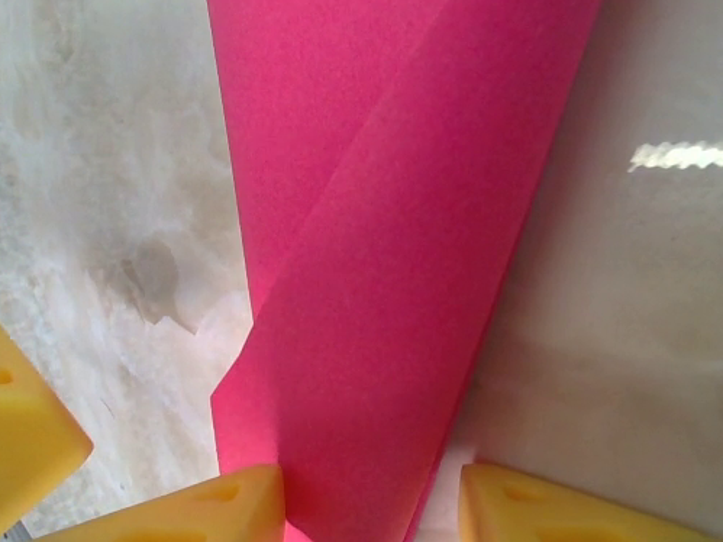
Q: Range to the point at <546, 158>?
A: Maybe 2.7 inches.
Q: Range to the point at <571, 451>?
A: Maybe 3.1 inches.
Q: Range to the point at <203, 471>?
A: Maybe 6.9 inches.
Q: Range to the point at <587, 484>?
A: Maybe 3.0 inches.
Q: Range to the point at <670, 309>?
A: Maybe 2.5 inches.
